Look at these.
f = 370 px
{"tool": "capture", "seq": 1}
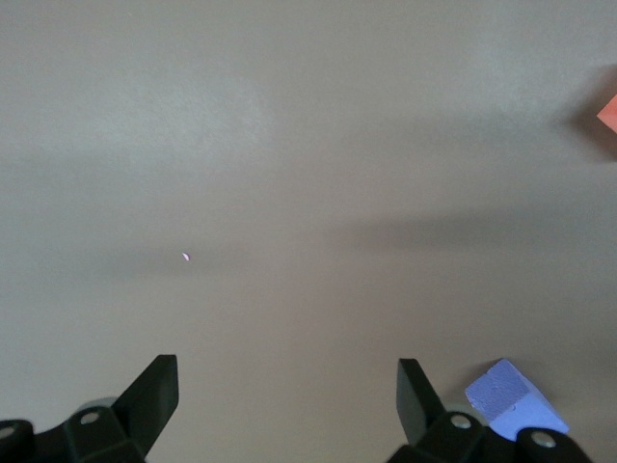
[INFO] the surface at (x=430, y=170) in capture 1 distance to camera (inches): 14.1
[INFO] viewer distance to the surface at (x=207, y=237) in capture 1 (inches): 15.3
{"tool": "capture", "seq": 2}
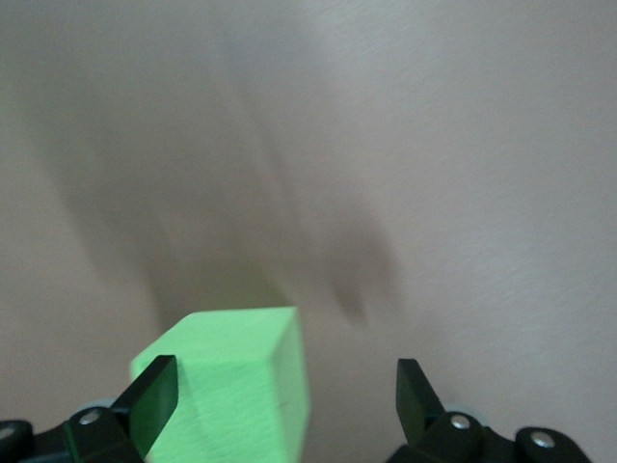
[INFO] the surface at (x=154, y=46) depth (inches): 7.4
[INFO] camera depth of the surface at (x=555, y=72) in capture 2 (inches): 6.4
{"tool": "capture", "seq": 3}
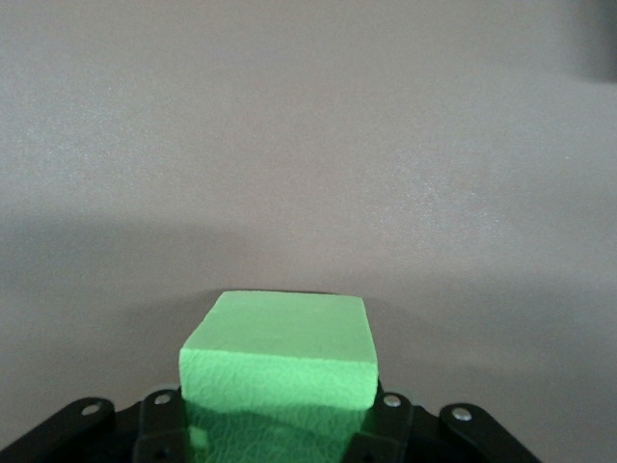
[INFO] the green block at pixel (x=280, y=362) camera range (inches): 4.3
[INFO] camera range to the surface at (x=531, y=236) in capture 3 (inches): 7.2
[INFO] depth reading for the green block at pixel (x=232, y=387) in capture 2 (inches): 5.7
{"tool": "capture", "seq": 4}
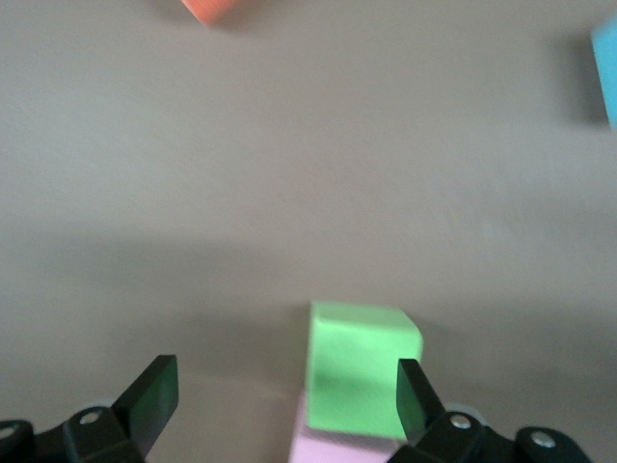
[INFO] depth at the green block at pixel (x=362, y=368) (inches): 7.7
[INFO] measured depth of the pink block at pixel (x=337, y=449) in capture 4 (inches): 8.3
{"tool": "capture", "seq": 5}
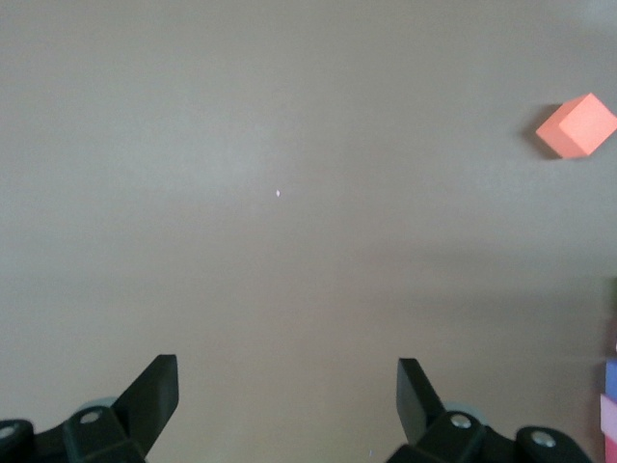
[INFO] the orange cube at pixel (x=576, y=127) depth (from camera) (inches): 20.4
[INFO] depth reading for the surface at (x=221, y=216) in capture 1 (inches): 15.0
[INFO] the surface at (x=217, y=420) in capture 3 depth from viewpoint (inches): 4.4
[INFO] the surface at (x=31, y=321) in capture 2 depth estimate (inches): 8.8
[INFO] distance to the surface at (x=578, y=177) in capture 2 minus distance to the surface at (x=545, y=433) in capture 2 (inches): 2.8
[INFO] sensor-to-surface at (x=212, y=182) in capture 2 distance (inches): 7.6
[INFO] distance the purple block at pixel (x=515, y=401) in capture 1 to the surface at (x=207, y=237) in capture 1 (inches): 13.7
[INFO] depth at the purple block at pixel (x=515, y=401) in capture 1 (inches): 14.2
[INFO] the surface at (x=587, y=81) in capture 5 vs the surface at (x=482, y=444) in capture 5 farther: surface at (x=587, y=81) in capture 5
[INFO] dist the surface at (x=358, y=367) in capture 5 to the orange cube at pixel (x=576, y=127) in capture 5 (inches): 19.4
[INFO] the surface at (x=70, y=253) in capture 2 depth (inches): 8.4
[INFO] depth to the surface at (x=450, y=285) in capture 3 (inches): 7.1
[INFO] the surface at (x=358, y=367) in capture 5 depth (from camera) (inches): 25.2
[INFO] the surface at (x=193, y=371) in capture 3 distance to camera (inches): 4.3
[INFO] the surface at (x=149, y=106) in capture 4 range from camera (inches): 10.5
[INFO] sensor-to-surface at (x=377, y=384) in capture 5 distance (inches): 25.3
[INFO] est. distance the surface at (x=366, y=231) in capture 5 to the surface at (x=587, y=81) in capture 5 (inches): 16.0
